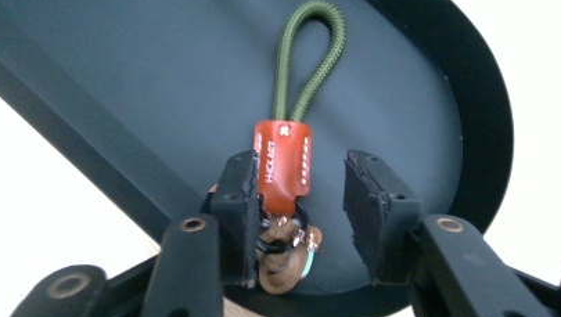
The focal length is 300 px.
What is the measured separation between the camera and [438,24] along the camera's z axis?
13.6cm

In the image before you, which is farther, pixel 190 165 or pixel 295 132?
pixel 190 165

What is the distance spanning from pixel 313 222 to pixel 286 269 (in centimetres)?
3.7

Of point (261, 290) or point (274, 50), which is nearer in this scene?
point (261, 290)

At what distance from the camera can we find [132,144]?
0.144 meters

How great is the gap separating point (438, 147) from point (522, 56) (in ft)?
0.225

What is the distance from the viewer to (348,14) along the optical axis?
0.503 ft

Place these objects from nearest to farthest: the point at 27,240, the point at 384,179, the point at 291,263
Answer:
the point at 384,179, the point at 291,263, the point at 27,240

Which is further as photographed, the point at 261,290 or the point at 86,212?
the point at 86,212

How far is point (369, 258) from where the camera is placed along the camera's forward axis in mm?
81

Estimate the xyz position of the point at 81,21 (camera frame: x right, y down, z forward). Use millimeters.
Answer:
(-100, -69, 149)

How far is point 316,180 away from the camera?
14.5 cm

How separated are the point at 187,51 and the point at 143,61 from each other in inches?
0.88

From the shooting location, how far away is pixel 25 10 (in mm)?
148

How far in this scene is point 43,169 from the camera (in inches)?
5.55

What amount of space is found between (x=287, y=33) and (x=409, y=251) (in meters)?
0.114

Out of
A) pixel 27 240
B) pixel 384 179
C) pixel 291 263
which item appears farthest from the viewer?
pixel 27 240

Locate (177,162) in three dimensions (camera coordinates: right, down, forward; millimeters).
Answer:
(-49, 2, 144)

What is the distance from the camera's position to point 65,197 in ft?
0.460

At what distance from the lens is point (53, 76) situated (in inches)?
5.72

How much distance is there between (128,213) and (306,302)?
8.7cm

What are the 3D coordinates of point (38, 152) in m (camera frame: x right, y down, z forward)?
(-0.116, -0.003, 0.141)

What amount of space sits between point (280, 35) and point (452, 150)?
0.103 m
